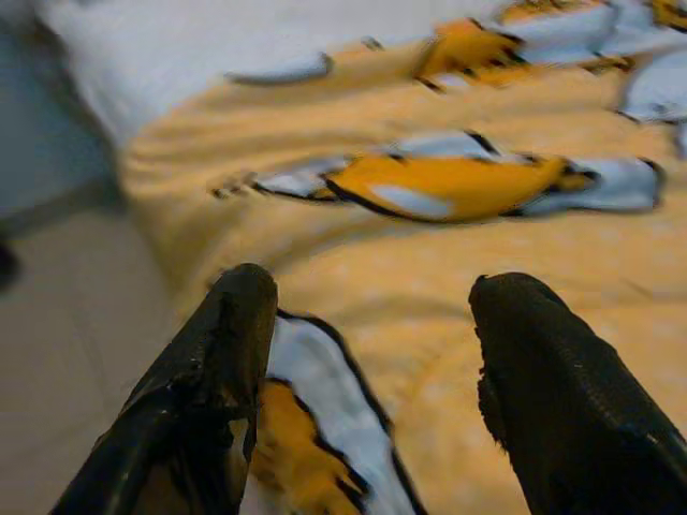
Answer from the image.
### Do you think point (252,432) or point (638,235) is closer to the camera? Tell me briefly.
Should be point (252,432).

### In this picture, how far from the camera is point (367,166)? Tell me briefly.
Somewhere near 284 mm.

### Is the camera closer to point (218,330) than to point (502,123)?
yes

### How far away from the viewer does point (213,459) sit? Tell me briefly.
Close to 64 mm.

### For this image, determine the depth of point (187,332). Answer in a sentence.
The camera is 72 mm from point (187,332).

### Distance, point (218,330) to point (213,459)? Tell me briefly.
Estimated: 19 mm.

